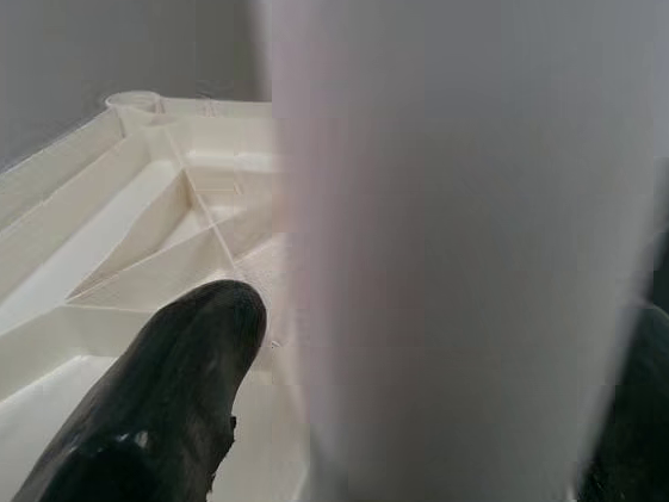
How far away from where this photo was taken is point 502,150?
47 mm

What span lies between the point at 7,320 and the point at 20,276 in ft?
0.094

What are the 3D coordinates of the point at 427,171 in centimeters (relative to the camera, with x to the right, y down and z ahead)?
(1.0, -0.8, 5.0)

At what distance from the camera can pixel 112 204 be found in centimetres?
30.7

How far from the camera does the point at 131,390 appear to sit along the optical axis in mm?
60

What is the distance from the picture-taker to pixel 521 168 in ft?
0.154

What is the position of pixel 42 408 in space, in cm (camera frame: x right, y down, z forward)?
(-11.3, 6.1, 19.0)

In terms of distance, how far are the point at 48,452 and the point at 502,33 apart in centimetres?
6.9

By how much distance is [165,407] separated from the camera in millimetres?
60

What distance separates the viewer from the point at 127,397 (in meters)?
0.059

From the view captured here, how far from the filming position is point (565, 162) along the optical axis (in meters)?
0.048

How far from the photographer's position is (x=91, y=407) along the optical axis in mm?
60

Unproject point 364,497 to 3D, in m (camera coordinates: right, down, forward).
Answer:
(0.004, 0.034, 0.067)

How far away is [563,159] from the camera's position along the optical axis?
0.156 ft

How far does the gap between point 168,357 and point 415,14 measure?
0.170ft

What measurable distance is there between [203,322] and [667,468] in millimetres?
64
